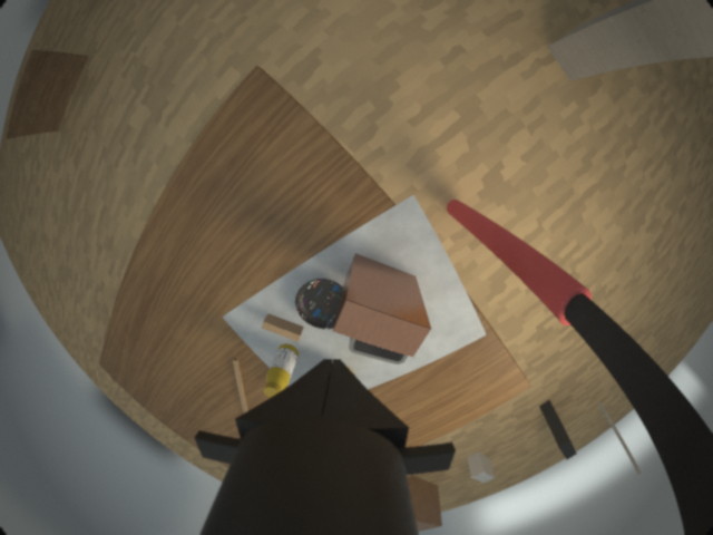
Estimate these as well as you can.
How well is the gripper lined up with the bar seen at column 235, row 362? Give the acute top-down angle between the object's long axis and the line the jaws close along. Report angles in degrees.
approximately 83°
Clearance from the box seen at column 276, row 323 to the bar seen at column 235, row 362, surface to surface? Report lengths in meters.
approximately 0.15 m
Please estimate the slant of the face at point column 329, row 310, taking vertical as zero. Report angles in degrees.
approximately 90°
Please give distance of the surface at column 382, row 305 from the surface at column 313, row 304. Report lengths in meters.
approximately 0.19 m
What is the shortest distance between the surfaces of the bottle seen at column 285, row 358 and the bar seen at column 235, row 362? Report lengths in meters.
approximately 0.11 m
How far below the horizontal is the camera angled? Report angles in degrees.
approximately 66°
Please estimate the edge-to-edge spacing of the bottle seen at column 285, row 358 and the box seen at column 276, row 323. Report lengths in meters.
approximately 0.04 m
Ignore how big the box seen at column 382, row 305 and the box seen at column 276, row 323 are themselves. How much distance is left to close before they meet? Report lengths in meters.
approximately 0.13 m
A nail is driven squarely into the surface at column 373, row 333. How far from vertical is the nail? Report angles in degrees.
approximately 0°
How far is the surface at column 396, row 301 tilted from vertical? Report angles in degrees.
approximately 0°
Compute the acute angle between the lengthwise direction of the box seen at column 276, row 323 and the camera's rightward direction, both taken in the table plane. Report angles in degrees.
approximately 20°
